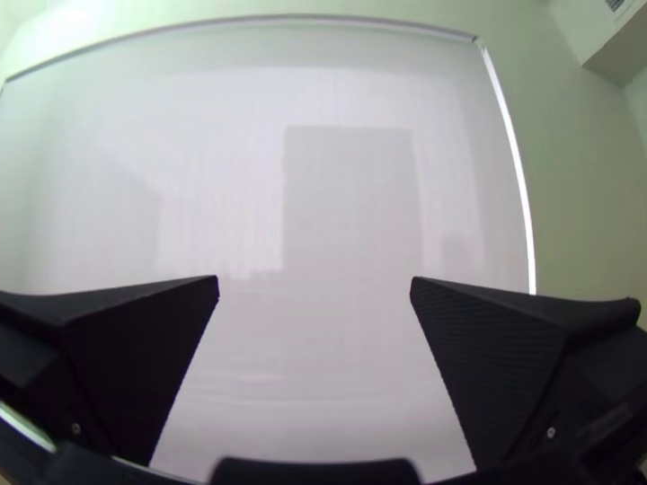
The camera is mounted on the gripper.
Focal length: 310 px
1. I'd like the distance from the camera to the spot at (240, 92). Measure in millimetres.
The spot at (240, 92) sits about 654mm away.
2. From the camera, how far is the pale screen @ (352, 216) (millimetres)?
638mm, roughly.
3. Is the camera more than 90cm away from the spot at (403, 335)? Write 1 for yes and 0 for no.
0
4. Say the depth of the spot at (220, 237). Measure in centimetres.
Its depth is about 61.3cm.
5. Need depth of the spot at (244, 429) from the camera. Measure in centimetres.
About 56.4cm from the camera.
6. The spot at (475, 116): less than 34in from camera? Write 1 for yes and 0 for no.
1
